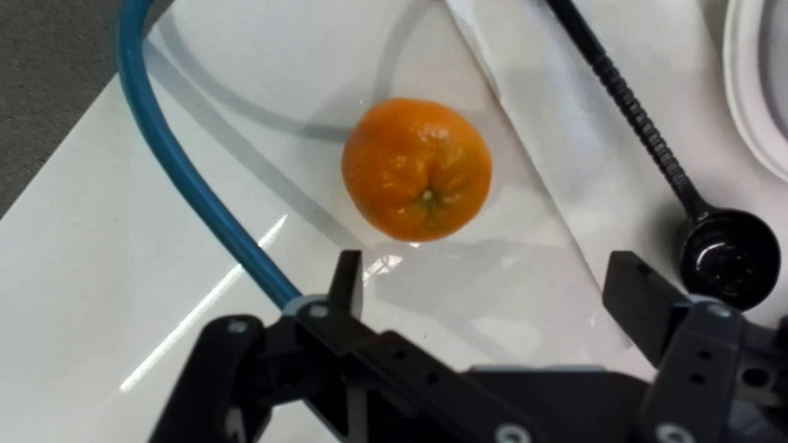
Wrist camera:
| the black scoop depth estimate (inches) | 7.4 |
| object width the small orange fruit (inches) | 2.2 |
